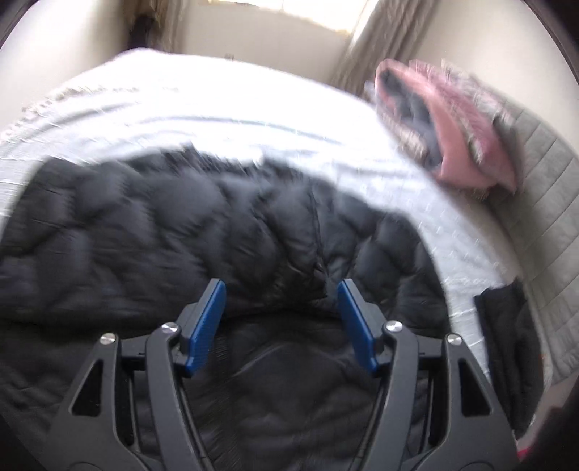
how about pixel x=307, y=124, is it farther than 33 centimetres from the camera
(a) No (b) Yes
b
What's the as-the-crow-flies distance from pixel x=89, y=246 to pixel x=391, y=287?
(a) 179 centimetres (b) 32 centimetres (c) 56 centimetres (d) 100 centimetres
b
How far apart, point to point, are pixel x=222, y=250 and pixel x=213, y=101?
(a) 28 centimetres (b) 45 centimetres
b
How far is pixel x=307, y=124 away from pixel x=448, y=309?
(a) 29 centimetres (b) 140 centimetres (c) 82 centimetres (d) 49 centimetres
d
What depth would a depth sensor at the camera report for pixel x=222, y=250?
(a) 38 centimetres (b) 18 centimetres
b
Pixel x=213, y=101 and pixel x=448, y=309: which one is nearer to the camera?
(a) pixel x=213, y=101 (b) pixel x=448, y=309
b
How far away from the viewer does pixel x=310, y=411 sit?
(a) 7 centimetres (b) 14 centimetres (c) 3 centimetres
b
